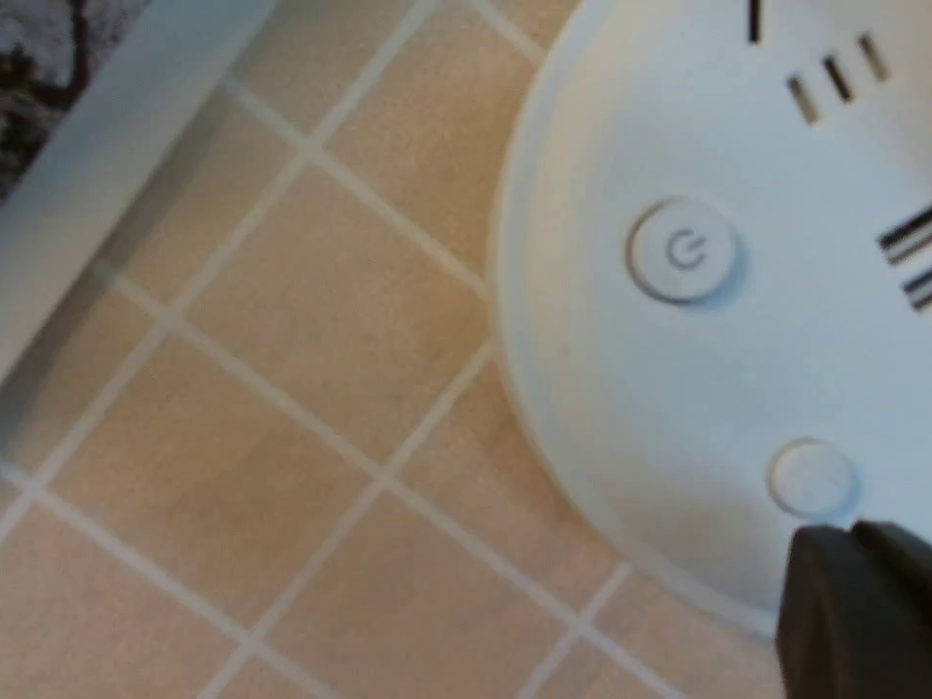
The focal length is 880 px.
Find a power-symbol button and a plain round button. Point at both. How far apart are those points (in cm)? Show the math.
Power-symbol button: at (684, 251), depth ≈ 12.8 cm
Plain round button: at (812, 476), depth ≈ 13.4 cm
Difference in the image plane ≈ 3.9 cm
Depth difference = 13.4 - 12.8 = 0.6 cm
Total distance = sqrt(difference in the image plane^2 + depth difference^2) = sqrt(3.9^2 + 0.6^2) = 3.9 cm
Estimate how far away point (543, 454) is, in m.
0.136
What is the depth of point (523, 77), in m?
0.155
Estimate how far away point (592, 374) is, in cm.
13.2
